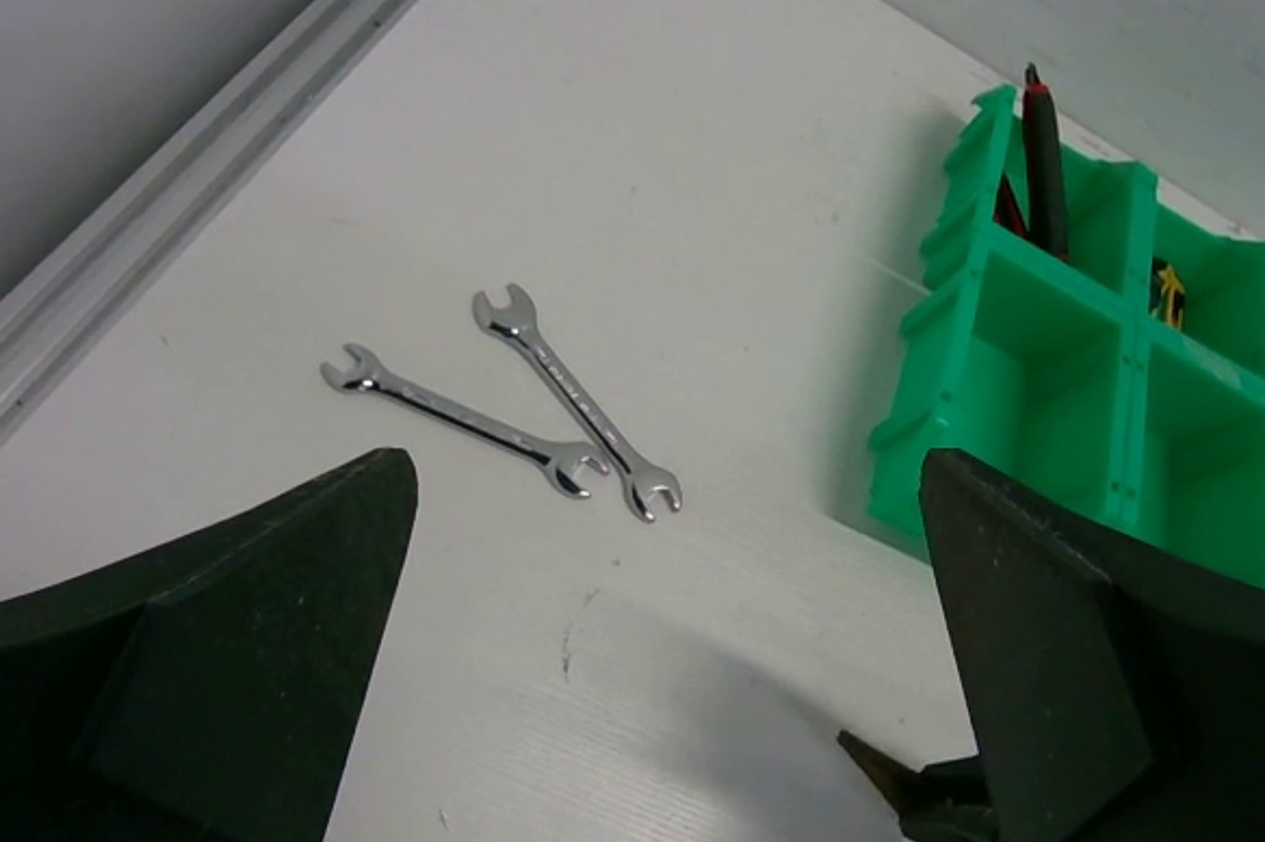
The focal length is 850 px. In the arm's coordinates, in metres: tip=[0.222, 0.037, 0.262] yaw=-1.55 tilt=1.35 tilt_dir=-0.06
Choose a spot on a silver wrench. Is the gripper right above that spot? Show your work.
Silver wrench: pixel (512, 323)
Going straight down, the gripper lands at: (488, 657)
Offset right in the picture ≈ -0.005 m (measured parallel to the ground, though from here the point appears right of the landing spot)
Offset up in the picture ≈ 0.171 m
Picture right, in the arm's axes = (cos(yaw), sin(yaw)) = (cos(-1.55), sin(-1.55)) = (0.021, -1.000)
Picture up, in the arm's axes = (-sin(yaw), cos(yaw)) = (1.000, 0.021)
Move = offset right × picture right + offset up × picture up = -0.005 × (0.021, -1.000) + 0.171 × (1.000, 0.021) = (0.171, 0.009) m
Goal = tip + move = (0.222, 0.037) + (0.171, 0.009) = (0.393, 0.046) m
Distance to move = √(0.171² + 0.009²) = 0.171 m
Lined up (within 0.02 m)? 0.171 ≥ 0.02, so no
